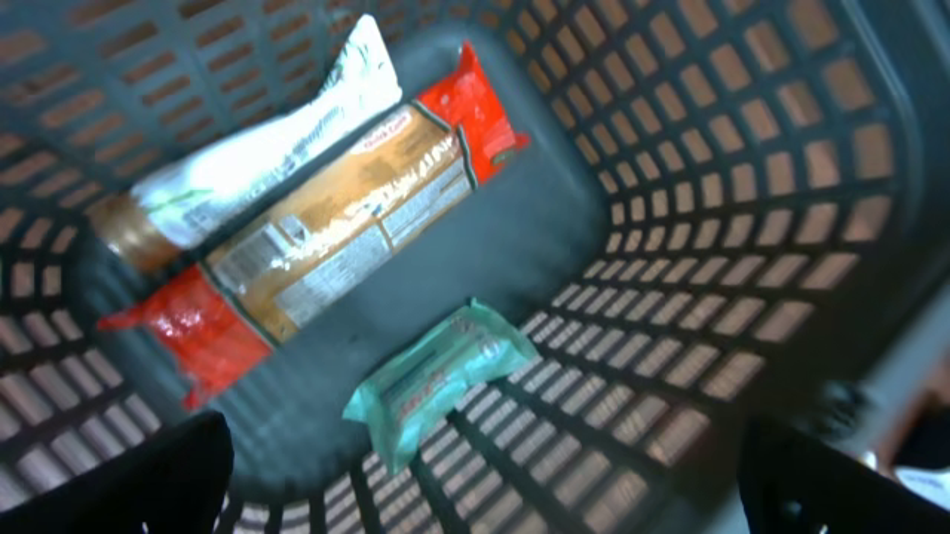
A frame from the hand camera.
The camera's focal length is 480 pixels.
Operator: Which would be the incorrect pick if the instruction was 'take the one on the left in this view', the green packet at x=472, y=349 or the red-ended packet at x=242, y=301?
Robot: the green packet
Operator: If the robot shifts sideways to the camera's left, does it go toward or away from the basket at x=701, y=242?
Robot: away from
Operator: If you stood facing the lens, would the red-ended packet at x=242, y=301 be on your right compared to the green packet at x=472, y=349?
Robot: yes
